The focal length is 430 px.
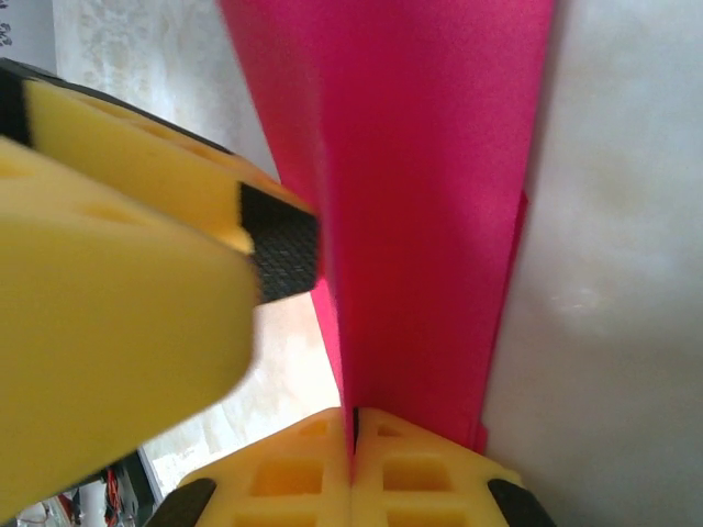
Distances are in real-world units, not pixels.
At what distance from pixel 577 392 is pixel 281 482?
4.9cm

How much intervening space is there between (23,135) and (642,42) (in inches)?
4.00

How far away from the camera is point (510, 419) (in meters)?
0.070

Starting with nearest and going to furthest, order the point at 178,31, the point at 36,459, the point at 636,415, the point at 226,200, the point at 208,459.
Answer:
the point at 36,459 → the point at 636,415 → the point at 226,200 → the point at 178,31 → the point at 208,459

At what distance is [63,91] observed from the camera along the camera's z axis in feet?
0.270

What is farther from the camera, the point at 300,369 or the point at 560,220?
the point at 300,369

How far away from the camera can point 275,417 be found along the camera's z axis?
0.136m

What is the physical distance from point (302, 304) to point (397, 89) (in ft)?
0.201

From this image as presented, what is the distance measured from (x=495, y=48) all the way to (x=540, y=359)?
0.155 feet

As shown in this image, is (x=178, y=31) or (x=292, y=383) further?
(x=178, y=31)

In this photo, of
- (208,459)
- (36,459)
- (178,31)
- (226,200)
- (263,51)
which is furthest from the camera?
(208,459)

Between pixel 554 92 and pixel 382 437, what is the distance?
61 mm

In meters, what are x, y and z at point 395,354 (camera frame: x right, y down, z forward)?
(0.009, 0.017, 0.085)

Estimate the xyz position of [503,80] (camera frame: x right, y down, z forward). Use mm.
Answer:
(23, -28, 64)

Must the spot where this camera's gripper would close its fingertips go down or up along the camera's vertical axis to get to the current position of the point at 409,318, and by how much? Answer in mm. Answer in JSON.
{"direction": "up", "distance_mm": 26}

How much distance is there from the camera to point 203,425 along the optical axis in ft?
0.629

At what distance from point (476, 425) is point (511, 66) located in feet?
0.193

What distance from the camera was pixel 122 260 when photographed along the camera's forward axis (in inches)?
1.42

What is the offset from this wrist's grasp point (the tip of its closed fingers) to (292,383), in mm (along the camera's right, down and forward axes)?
(-18, -2, 32)

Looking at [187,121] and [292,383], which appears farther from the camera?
[187,121]

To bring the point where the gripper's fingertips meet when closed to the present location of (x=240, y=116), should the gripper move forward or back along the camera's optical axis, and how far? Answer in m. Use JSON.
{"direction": "forward", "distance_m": 0.040}

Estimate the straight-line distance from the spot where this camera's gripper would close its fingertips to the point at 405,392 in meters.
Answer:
0.017

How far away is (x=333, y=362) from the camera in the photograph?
106mm

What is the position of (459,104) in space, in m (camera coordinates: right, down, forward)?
(0.017, -0.026, 0.069)

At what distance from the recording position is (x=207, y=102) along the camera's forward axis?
15.2cm

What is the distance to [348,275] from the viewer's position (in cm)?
8.9

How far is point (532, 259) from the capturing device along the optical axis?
2.54 inches
